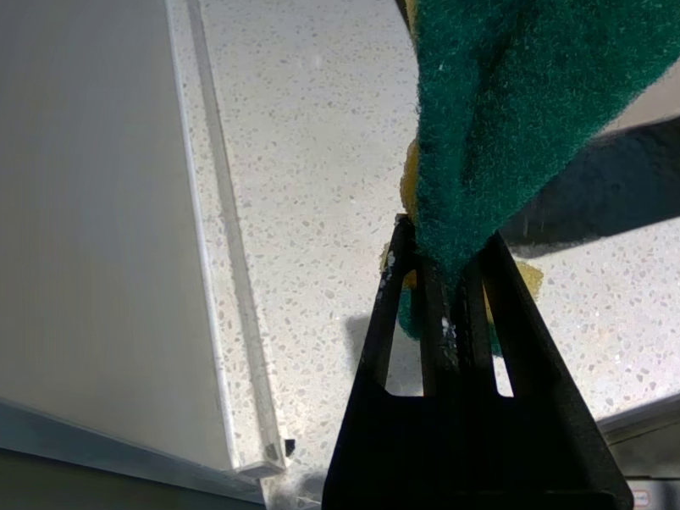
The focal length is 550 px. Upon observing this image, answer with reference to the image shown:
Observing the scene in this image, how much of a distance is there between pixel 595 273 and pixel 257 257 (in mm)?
207

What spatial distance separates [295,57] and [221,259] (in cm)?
18.0

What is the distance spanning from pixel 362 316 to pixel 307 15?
0.271 meters

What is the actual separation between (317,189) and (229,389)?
0.453 feet

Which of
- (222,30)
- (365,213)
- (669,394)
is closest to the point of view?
(669,394)

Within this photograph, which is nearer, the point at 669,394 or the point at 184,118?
the point at 669,394

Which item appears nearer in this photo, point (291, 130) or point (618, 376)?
point (618, 376)

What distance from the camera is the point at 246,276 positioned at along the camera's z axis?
1.124 feet

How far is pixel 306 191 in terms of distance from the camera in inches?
14.48

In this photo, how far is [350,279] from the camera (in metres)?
0.334

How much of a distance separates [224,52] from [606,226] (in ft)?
1.031

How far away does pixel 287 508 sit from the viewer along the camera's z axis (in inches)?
11.03

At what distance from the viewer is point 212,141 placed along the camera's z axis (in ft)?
1.304

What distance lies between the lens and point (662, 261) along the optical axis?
31.3 centimetres

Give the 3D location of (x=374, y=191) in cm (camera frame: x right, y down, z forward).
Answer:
(2.4, -4.1, 36.1)

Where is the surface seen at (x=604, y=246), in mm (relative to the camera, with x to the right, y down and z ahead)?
(162, -5, 322)

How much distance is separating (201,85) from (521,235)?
261 millimetres

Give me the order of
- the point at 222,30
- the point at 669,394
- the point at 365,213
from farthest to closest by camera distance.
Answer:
the point at 222,30, the point at 365,213, the point at 669,394

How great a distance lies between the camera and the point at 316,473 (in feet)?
0.936

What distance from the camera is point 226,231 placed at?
36.0 cm

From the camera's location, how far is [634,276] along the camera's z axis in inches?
12.26

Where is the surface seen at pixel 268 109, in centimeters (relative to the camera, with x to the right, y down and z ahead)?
(-5.1, -10.6, 40.7)
